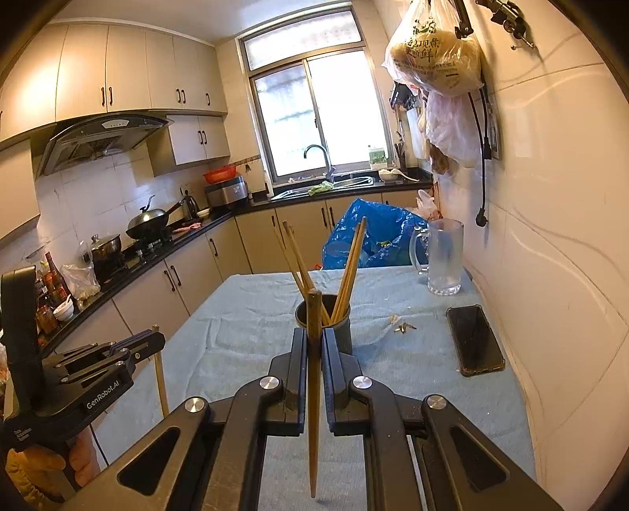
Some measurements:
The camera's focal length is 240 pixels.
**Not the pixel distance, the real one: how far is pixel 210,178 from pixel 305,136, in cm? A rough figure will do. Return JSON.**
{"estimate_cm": 93}

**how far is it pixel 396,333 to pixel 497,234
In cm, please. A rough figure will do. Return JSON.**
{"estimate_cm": 42}

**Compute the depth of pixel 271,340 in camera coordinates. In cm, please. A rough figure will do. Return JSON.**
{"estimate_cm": 46}

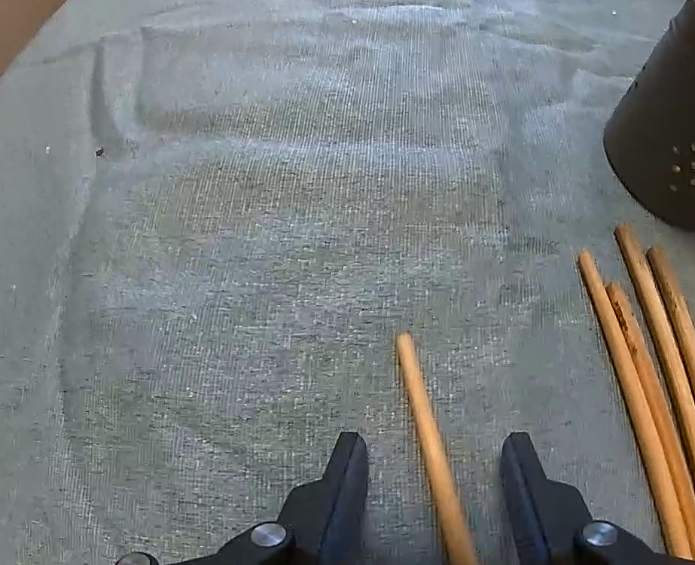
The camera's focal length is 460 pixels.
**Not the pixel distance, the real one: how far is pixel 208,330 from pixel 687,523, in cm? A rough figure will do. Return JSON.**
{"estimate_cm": 17}

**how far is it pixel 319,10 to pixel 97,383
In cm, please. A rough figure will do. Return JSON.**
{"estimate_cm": 22}

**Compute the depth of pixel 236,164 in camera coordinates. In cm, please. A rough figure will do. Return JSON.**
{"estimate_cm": 17}

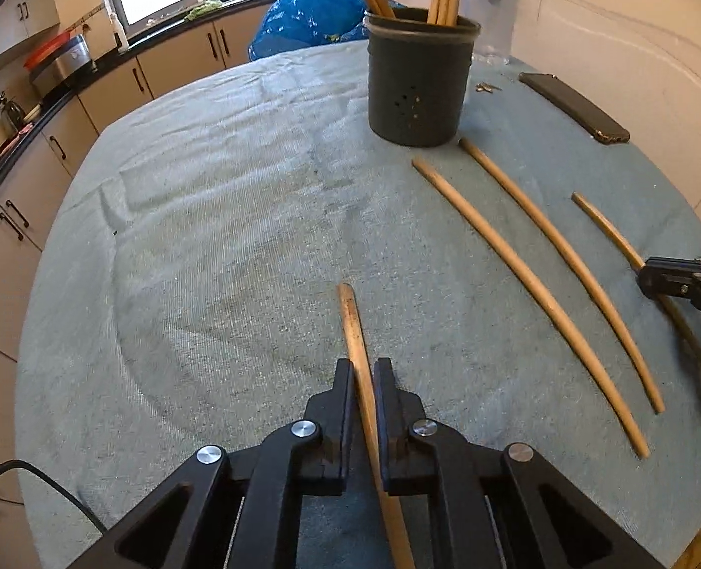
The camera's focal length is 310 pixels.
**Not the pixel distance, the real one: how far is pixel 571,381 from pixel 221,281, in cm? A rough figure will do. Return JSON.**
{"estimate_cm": 19}

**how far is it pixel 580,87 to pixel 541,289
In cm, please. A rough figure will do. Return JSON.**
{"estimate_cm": 53}

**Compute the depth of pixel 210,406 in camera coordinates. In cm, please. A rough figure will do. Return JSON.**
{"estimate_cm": 13}

